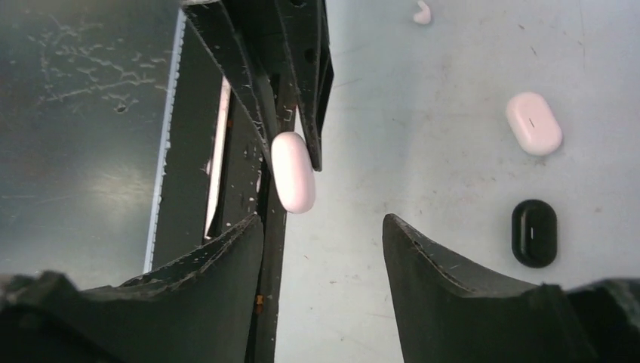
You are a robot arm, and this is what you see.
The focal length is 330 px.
[INFO] the white pill-shaped charging case @ (536, 130) maximum length: 6.6 cm.
[INFO] the white pill-shaped charging case @ (536, 130) camera depth: 31.9 cm.
